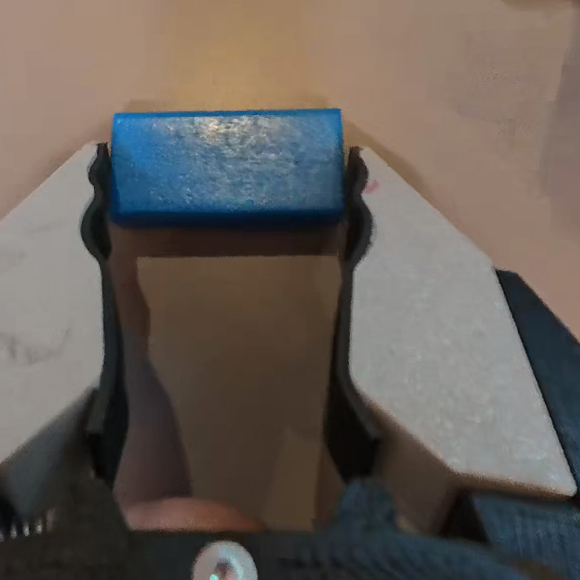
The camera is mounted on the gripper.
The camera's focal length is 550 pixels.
- The spot at x=254, y=9 is how far from the camera? Give it in millimetres.
- The scene depth at the spot at x=254, y=9 is 159 mm.
- How far is the blue pillar block near x=226, y=170 from me, looking through this camera? Give it in millimetres.
- The range from the camera to the blue pillar block near x=226, y=170 is 136 mm.
- please estimate depth for the spot at x=357, y=428
Give it in millimetres.
- Seen from the camera, the spot at x=357, y=428 lies at a depth of 76 mm.
- i need the depth for the spot at x=59, y=86
Give it in millimetres.
- By my estimate, the spot at x=59, y=86 is 153 mm from the camera.
- Who's closer to the camera, the spot at x=499, y=497 or the spot at x=160, y=358?
- When the spot at x=499, y=497 and the spot at x=160, y=358 are compared by distance to the camera, the closer is the spot at x=499, y=497.
- What is the distance between the camera and the spot at x=96, y=421? Give it in millimetres.
- Along the camera's viewing axis, the spot at x=96, y=421 is 72 mm out.
- Give me the range from the camera to the spot at x=377, y=19. Give it in millimetres.
- Measured from the camera, the spot at x=377, y=19 is 161 mm away.
